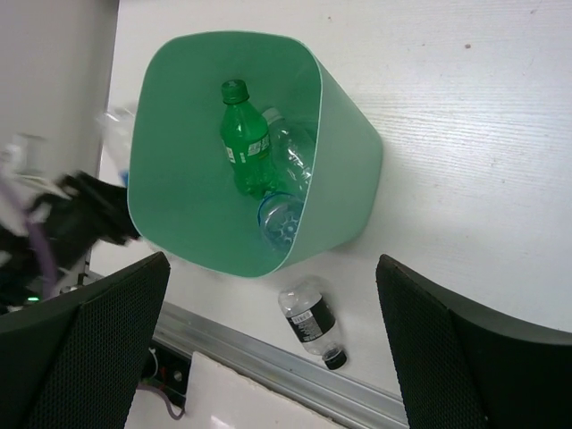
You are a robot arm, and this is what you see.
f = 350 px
[INFO] depth at the point at 448,365: 3 inches
[INFO] more remote of the point at 503,64 and the point at 89,355: The point at 503,64
[INFO] camera depth of the point at 345,53: 20 inches
